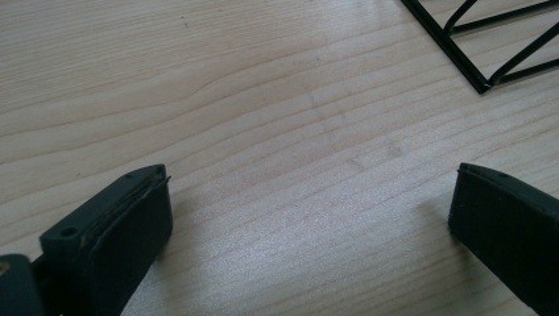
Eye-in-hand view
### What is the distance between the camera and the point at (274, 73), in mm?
Around 129 millimeters

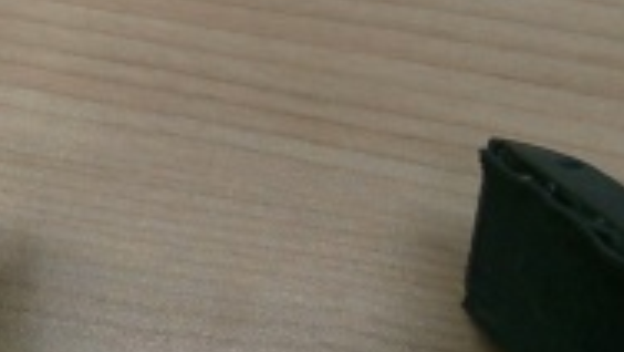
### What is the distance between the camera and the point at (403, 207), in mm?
Around 115 millimeters

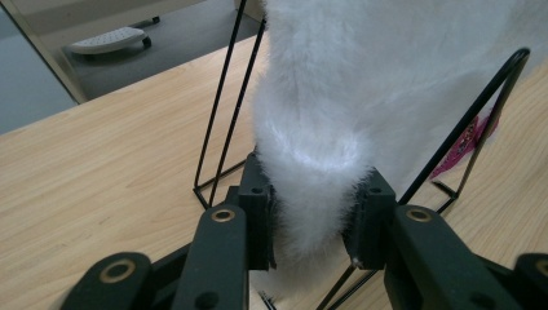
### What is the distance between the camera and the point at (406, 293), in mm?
Around 64 millimeters

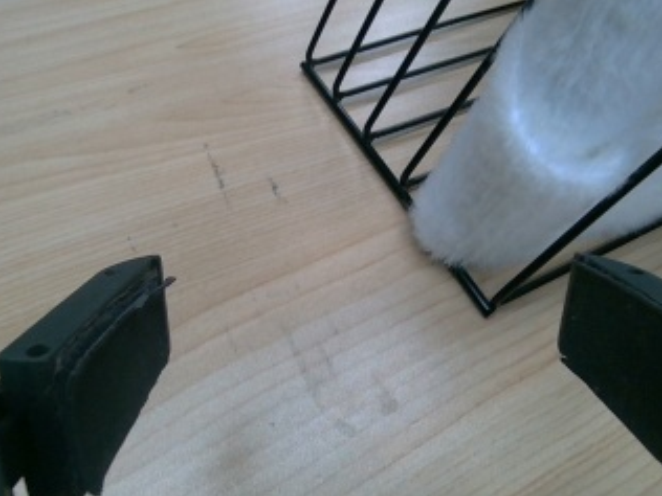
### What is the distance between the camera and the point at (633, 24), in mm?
Around 112 millimeters

